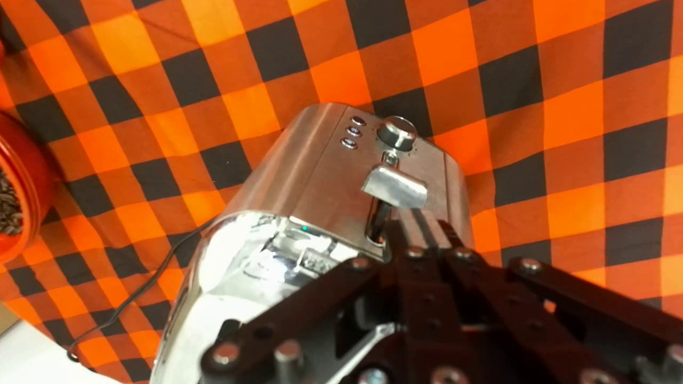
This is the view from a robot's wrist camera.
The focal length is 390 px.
How far into the scene is the surface at <141, 37>, counting from the camera?
13.2in.

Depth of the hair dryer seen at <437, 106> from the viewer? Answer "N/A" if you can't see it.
N/A

Could you estimate how far the round knob seen at <397, 132> is from the camera? Answer "N/A" if you can't see it.
10.0in.

